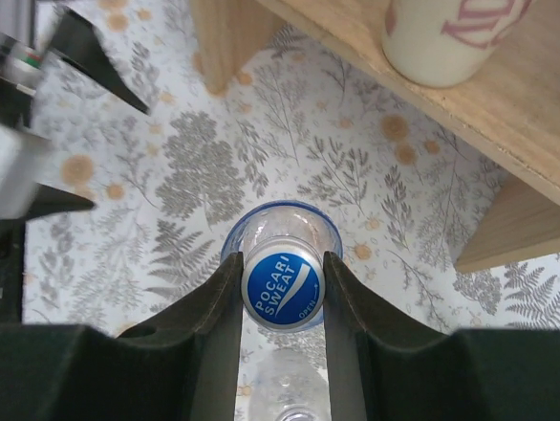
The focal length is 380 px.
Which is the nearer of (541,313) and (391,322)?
(391,322)

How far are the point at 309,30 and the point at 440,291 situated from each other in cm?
32.5

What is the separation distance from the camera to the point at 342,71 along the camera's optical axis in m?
0.517

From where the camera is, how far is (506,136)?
25.7 centimetres

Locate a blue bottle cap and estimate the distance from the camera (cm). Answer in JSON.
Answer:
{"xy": [284, 292], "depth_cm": 12.6}

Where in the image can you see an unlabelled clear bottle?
(289, 399)

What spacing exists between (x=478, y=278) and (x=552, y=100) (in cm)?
24.4

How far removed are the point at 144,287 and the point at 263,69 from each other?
0.319 meters

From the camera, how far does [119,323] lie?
0.412 meters

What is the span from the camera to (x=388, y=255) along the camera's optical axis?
44.6 cm

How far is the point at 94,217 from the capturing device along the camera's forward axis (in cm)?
44.4

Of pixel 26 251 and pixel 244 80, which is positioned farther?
pixel 244 80

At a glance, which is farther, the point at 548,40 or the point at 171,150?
the point at 171,150

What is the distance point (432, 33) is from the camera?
219 mm

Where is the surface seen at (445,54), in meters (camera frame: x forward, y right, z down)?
(0.227, 0.102, -0.096)

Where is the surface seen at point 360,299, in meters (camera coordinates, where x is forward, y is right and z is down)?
(0.097, 0.021, 0.023)

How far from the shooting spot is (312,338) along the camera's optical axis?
0.417m

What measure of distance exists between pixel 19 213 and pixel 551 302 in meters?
0.533

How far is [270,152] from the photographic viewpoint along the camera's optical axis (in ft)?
1.566
